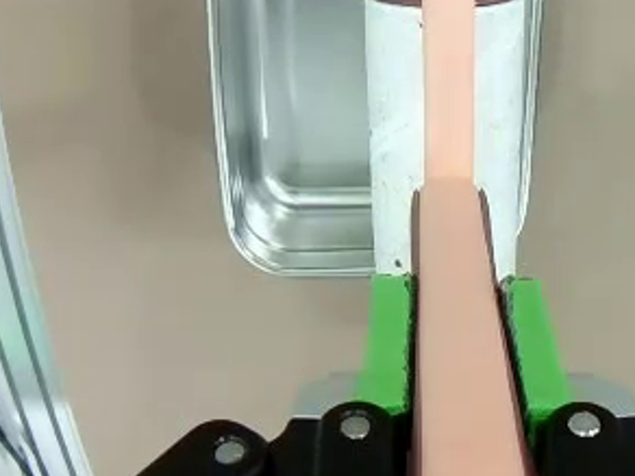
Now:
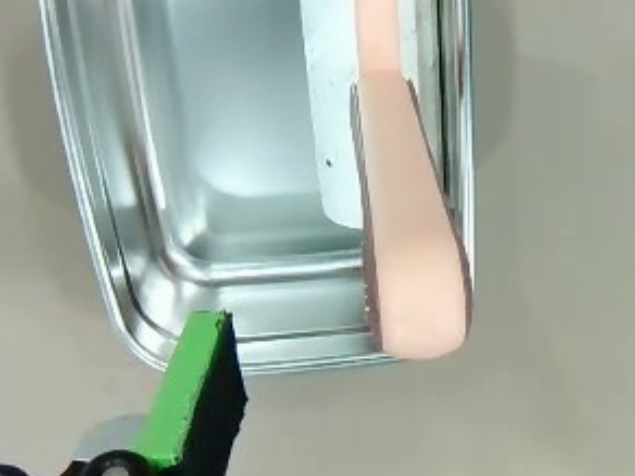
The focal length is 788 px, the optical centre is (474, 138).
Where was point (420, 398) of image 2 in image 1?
hidden
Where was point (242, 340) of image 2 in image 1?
[327, 250]
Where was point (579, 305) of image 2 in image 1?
[598, 250]
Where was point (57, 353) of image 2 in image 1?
[144, 268]
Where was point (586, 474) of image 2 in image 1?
hidden
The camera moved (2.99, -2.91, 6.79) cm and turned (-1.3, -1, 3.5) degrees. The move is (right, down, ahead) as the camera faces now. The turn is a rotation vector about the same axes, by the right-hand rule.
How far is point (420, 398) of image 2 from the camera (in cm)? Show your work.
In image 1: hidden, so can't triangulate
Depth by eye ≈ 35.1 cm
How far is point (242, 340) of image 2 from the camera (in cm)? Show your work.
In image 1: (327, 250)
Lens distortion: too large to triangulate
Depth by eye ≈ 27.6 cm
